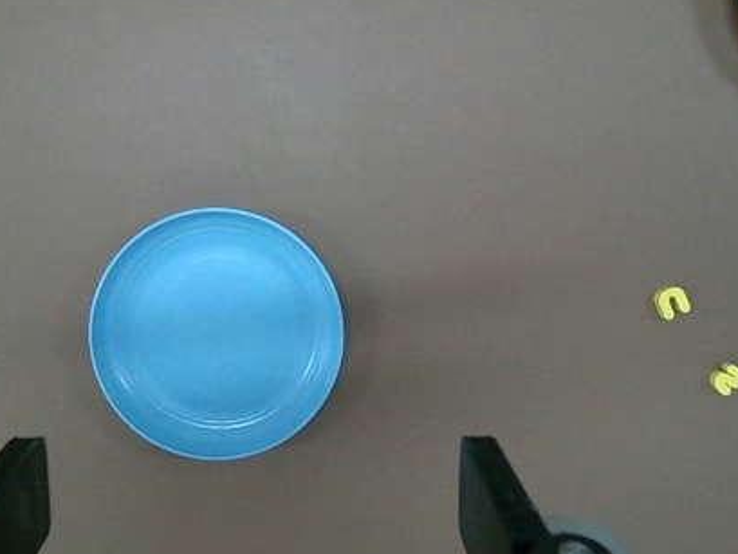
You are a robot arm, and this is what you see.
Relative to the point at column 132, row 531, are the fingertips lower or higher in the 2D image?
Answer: Higher
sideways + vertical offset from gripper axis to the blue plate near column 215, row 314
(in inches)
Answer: 2 inches to the left, 3 inches down
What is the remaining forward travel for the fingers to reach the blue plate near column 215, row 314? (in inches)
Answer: Approx. 15 inches
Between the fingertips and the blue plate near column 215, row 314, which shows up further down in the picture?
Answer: The fingertips
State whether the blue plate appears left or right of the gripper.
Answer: Left
